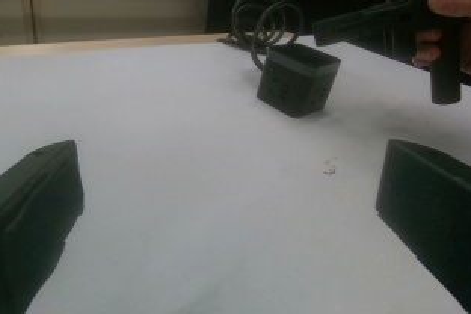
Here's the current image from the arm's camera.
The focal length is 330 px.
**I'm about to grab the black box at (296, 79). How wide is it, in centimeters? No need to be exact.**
approximately 7 centimeters

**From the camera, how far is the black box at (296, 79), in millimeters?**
approximately 318 millimeters

